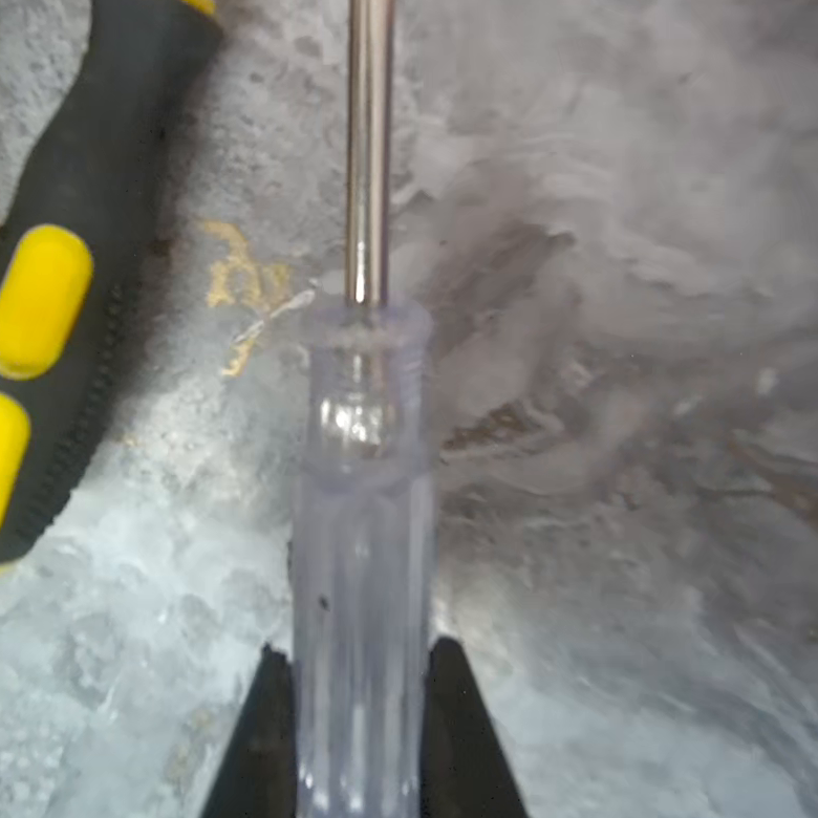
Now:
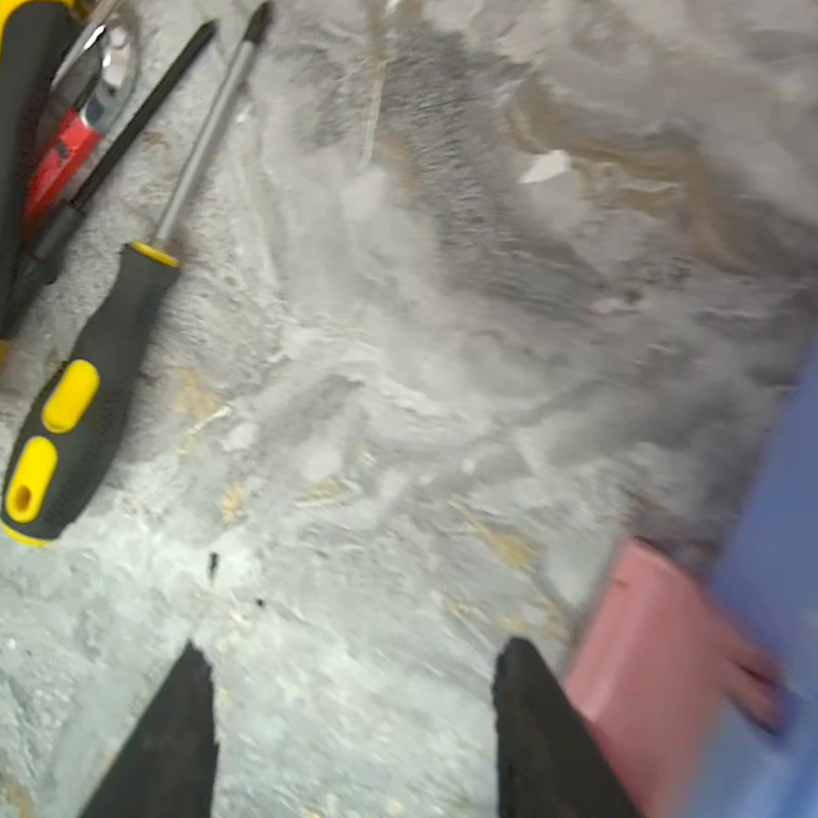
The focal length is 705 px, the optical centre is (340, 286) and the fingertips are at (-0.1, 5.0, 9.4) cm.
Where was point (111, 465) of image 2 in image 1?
[108, 409]
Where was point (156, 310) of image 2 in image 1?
[175, 114]
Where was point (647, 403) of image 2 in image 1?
out of view
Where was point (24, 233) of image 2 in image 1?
out of view
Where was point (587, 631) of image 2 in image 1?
out of view
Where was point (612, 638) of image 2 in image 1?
out of view
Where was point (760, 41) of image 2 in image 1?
out of view
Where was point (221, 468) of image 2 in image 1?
[300, 398]
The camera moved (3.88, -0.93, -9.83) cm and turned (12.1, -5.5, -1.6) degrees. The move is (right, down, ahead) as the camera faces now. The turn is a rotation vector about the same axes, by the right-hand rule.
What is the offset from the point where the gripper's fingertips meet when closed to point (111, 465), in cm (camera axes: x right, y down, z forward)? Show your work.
Same point in image 1: (108, 409)
Lens distortion: small, but non-square pixels can throw off triangulation
Depth ≈ 21.4 cm
Right of the camera ≈ -6.9 cm
Down from the camera ≈ 5.1 cm
From the fingertips = (right, down, depth) - fingertips = (-6.9, 5.1, 21.4) - (-0.1, 5.0, 9.4) = (-6.8, 0.1, 12.0) cm
Is that point where the fingertips would close? no
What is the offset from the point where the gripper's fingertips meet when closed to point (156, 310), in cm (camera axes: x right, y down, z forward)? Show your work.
Same point in image 1: (175, 114)
Lens distortion: small
Corrected for the turn = (175, 114) rotated by (-12.1, 5.5, 1.6) degrees = (251, 264)
Shift in x = 251 - 156 = 95 px
Pixels from centre = 251 - 340 = -89 px
Depth = (focal length · move right - pixels from centre · move ahead) / shift = (705 · 3.88 - (-89) · (-9.83)) / 95 = (2735.4 - 874.87) / 95 = 1860.53 / 95 = 19.6 cm
Right of the camera = (x - centre x) · depth / focal length = (156 - 340) · 19.6 / 705 = -5.1 cm
Down from the camera = (y - centre y) · depth / focal length = (310 - 286) · 19.6 / 705 = 0.7 cm
From the fingertips = (right, down, depth) - fingertips = (-5.1, 0.7, 19.6) - (-0.1, 5.0, 9.4) = (-5.0, -4.3, 10.2) cm
Is that point where the fingertips would close? no
